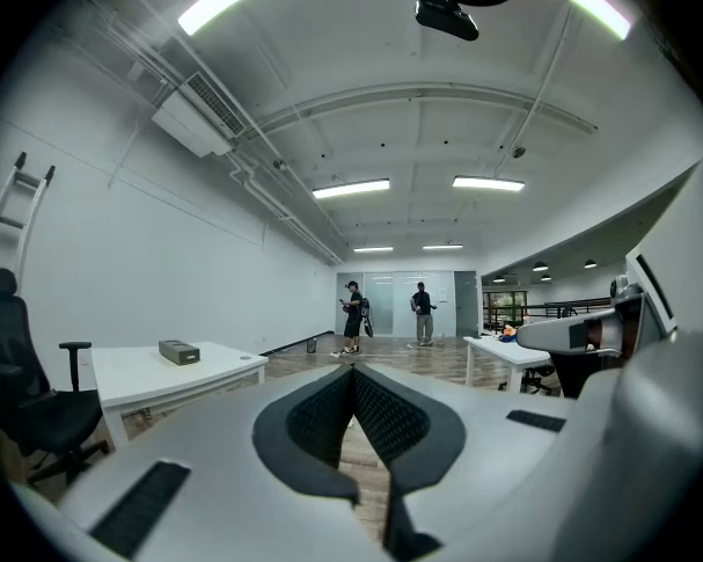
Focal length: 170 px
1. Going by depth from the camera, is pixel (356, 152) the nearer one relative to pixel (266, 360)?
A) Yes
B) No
B
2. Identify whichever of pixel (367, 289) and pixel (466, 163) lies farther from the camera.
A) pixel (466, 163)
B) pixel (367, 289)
B
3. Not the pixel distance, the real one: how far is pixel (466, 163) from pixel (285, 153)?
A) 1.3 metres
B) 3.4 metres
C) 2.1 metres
B
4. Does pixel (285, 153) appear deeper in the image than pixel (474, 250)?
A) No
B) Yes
A
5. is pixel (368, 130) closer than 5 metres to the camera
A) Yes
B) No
A
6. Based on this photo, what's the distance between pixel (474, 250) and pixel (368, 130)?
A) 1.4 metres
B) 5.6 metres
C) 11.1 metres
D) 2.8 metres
B
